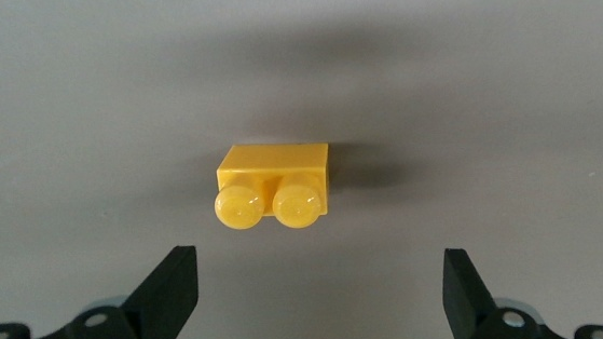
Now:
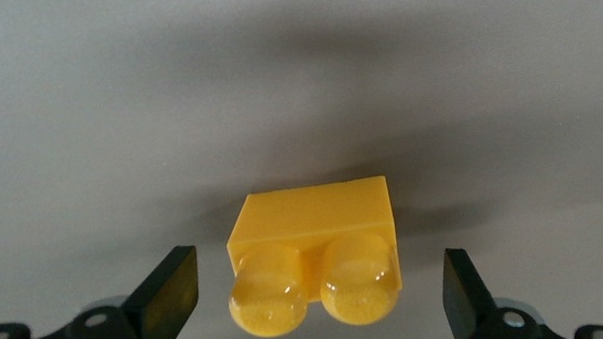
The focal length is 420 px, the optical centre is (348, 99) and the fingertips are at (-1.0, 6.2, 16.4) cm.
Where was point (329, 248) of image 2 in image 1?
[282, 180]
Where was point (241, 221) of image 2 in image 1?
[227, 159]
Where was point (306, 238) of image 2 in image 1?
[268, 172]
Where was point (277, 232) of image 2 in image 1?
[250, 167]
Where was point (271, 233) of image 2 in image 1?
[246, 167]
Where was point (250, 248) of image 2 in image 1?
[231, 175]
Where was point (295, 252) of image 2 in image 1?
[260, 180]
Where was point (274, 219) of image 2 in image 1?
[249, 160]
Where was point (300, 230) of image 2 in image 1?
[264, 167]
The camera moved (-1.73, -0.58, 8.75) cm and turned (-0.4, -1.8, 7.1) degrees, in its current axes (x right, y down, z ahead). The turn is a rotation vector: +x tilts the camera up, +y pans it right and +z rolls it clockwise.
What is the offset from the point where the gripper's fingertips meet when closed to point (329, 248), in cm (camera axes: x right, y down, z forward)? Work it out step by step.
Match in image 1: (282, 180)
Lens distortion: small
Without the rotation = (282, 180) rotated by (0.4, 1.8, -7.1) degrees = (306, 183)
Shift in y = 183 - 248 = -65 px
Pixels from centre = 183 - 99 = 84 px
Depth = (focal length * move down - pixels from centre * move ahead) / shift = (420 * (-0.58) - 84 * 8.75) / (-65) = (-243.6 - 735) / (-65) = -978.6 / (-65) = 15.1 cm
Right of the camera = (x - centre x) * depth / focal length = (329 - 348) * 15.1 / 420 = -0.7 cm
Down from the camera = (y - centre y) * depth / focal length = (248 - 99) * 15.1 / 420 = 5.4 cm
Offset = (right, down, depth) - fingertips = (-0.7, 5.4, 15.1) - (-1.0, 6.2, 16.4) = (0.3, -0.8, -1.3) cm
Is that point where the fingertips would close? yes
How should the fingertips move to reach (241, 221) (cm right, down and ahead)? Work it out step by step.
Match in image 1: (227, 159)
Lens distortion: small
Without the rotation = (227, 159) rotated by (0.4, 1.8, -7.1) degrees = (249, 169)
Shift in y = 169 - 221 = -52 px
Pixels from centre = 169 - 99 = 70 px
Depth = (focal length * move down - pixels from centre * move ahead) / shift = (420 * (-0.58) - 70 * 8.75) / (-52) = (-243.6 - 612.5) / (-52) = -856.1 / (-52) = 16.5 cm
Right of the camera = (x - centre x) * depth / focal length = (241 - 348) * 16.5 / 420 = -4.2 cm
Down from the camera = (y - centre y) * depth / focal length = (221 - 99) * 16.5 / 420 = 4.8 cm
Offset = (right, down, depth) - fingertips = (-4.2, 4.8, 16.5) - (-1.0, 6.2, 16.4) = (-3.2, -1.4, 0.1) cm
Is that point where the fingertips would close? maybe
